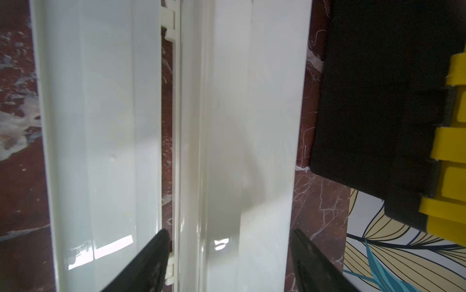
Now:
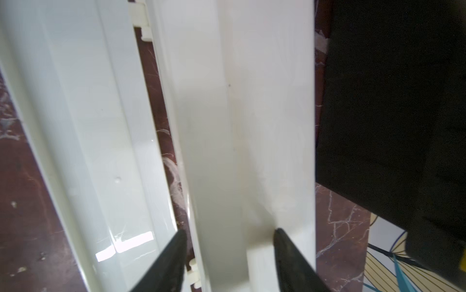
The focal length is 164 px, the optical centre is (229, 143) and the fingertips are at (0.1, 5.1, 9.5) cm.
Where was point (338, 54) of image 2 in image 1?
[331, 73]
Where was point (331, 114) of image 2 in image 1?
[325, 119]
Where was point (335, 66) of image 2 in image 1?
[329, 82]
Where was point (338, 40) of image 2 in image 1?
[331, 63]
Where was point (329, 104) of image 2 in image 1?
[323, 111]
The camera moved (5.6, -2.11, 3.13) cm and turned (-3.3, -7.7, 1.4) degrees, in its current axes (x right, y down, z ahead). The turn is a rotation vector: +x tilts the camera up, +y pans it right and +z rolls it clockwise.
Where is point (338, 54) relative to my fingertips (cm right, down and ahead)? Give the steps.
Match in image 1: (331, 73)
Lens distortion: small
Without the rotation = (331, 73) rotated by (3.3, 7.7, -1.4) degrees = (366, 50)
Shift in x = 366 - 338 = 28 px
Pixels from centre = 366 - 229 = 137 px
Depth = (focal length × move right - pixels from centre × move ahead) / shift = (164 × 5.6 - 137 × 3.13) / 28 = (918.4 - 428.81) / 28 = 489.59 / 28 = 17.5 cm
Right of the camera ≈ 11.7 cm
Down from the camera ≈ -8.9 cm
Offset = (right, down, depth) - fingertips = (11.7, -8.9, 17.5) - (0.1, 5.1, 9.5) = (11.6, -14.0, 8.0) cm
Between the fingers? no
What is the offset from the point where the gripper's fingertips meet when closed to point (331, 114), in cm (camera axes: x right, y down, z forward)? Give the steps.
Match in image 1: (325, 119)
Lens distortion: small
Without the rotation = (325, 119) rotated by (3.3, 7.7, -1.4) degrees = (358, 104)
Shift in x = 358 - 331 = 27 px
Pixels from centre = 358 - 229 = 129 px
Depth = (focal length × move right - pixels from centre × move ahead) / shift = (164 × 5.6 - 129 × 3.13) / 27 = (918.4 - 403.77) / 27 = 514.63 / 27 = 19.1 cm
Right of the camera ≈ 12.0 cm
Down from the camera ≈ -3.1 cm
Offset = (right, down, depth) - fingertips = (12.0, -3.1, 19.1) - (0.1, 5.1, 9.5) = (11.9, -8.2, 9.6) cm
Between the fingers? no
